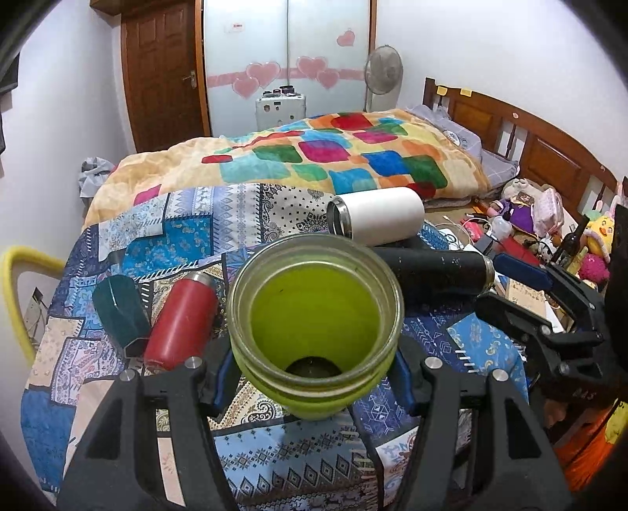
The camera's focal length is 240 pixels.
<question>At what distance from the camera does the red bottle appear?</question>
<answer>206 mm</answer>
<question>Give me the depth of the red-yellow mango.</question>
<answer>The camera can't see the red-yellow mango from here.</answer>
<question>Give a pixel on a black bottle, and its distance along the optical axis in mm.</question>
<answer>(436, 271), 250 mm</answer>
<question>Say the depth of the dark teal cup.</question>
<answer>204 mm</answer>
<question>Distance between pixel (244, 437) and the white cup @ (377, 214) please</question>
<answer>303 mm</answer>
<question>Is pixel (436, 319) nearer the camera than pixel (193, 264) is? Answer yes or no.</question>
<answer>yes</answer>
